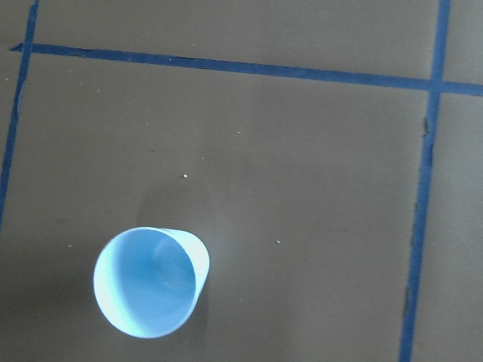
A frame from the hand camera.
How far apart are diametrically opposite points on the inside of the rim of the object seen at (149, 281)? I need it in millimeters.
71 mm
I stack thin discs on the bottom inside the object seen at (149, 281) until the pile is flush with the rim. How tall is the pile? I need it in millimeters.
81 mm
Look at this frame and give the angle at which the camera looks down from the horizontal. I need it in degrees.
82 degrees
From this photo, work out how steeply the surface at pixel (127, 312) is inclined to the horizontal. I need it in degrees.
84 degrees
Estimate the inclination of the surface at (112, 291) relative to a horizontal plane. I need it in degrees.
83 degrees
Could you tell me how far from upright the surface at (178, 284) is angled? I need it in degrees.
85 degrees
